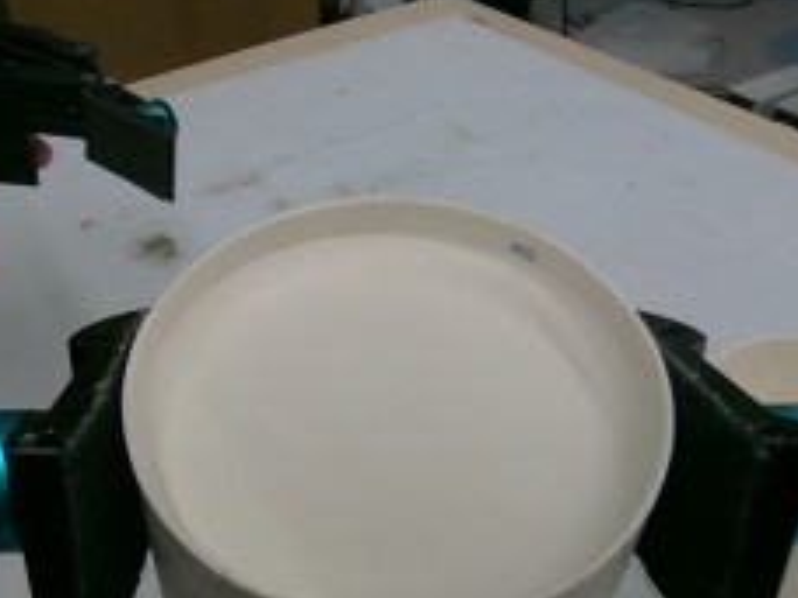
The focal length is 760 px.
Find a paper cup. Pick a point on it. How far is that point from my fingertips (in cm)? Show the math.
Where the fingertips would meet: pixel (378, 449), depth ≈ 11.2 cm
Paper cup: pixel (397, 414), depth ≈ 8.3 cm
Forward = object depth - fingertip depth = 8.3 - 11.2 = -2.9 cm
Right of the fingertips ≈ 0.0 cm
Down from the fingertips ≈ -0.5 cm
Total distance = sqrt(forward^2 + right^2 + down^2) = sqrt((-2.9)^2 + 0.0^2 + (-0.5)^2) = 2.9 cm
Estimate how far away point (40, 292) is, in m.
0.387
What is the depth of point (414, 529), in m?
0.076
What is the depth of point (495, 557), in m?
0.074
